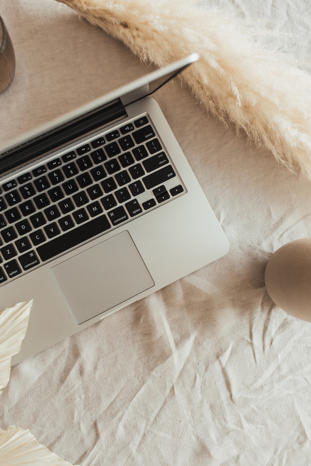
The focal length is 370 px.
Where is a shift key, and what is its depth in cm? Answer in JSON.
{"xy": [159, 177], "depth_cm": 44.8}
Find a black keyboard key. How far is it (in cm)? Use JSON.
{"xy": [73, 237], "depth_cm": 44.5}
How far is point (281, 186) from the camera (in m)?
0.49
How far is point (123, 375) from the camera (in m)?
0.48
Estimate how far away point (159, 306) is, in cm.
48.5
